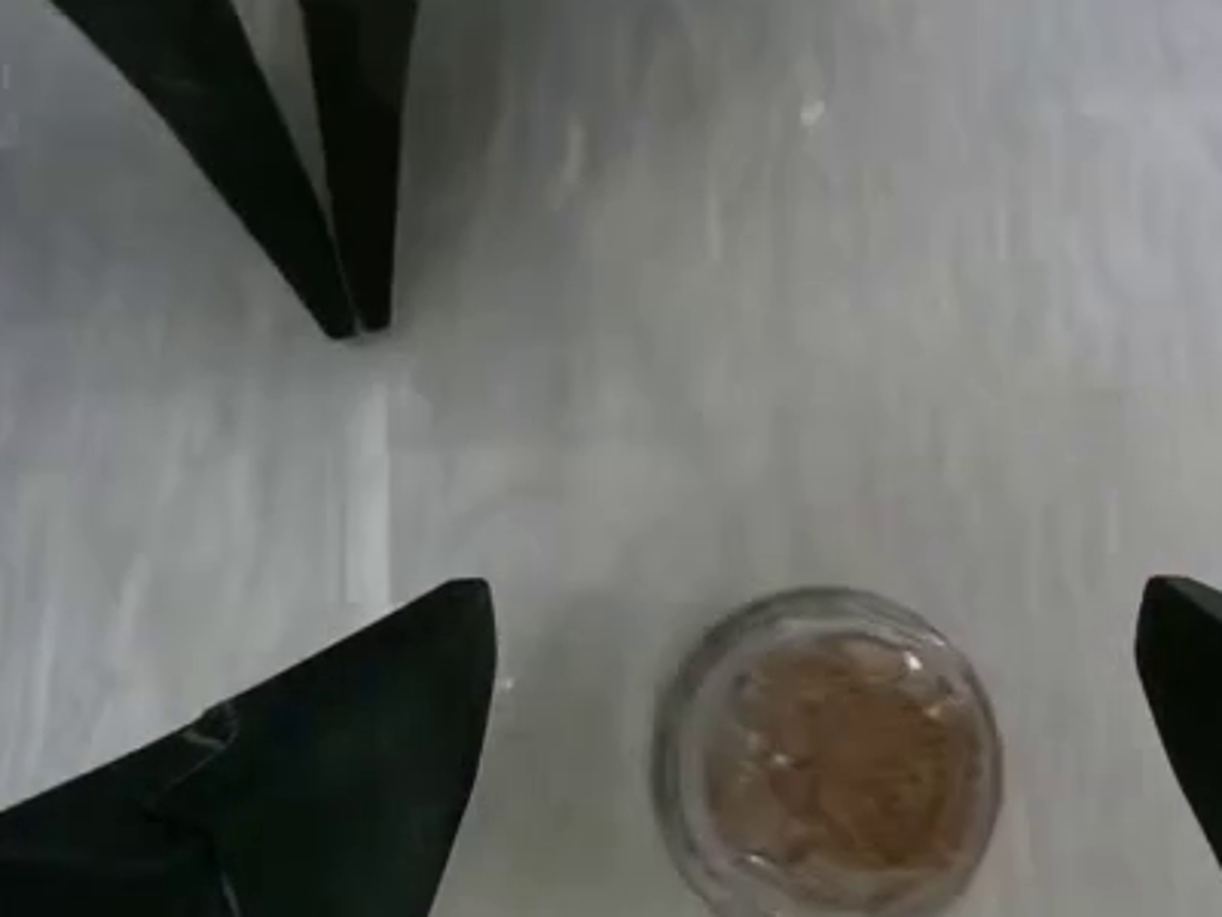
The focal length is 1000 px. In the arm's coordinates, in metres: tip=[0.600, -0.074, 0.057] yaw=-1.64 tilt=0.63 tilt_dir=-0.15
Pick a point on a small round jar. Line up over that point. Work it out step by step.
Small round jar: at (826, 765)
Spot straight below the gripper: (788, 669)
Offset right in the image ≈ 0.006 m
Offset up in the image ≈ -0.015 m
Image right, in the arm's axes = (cos(yaw), sin(yaw)) = (cos(-1.64), sin(-1.64)) = (-0.069, -0.998)
Image up, in the arm's axes = (-sin(yaw), cos(yaw)) = (0.998, -0.069)
Move = offset right × image right + offset up × image up = 0.006 × (-0.069, -0.998) + (-0.015) × (0.998, -0.069) = (-0.015, -0.005) m
Goal = tip + move = (0.600, -0.074) + (-0.015, -0.005) = (0.585, -0.079) m
Length of the move = √((-0.015)² + (-0.005)²) = 0.016 m
Lined up before moving (within 0.02 m)? 0.016 < 0.02, so yes
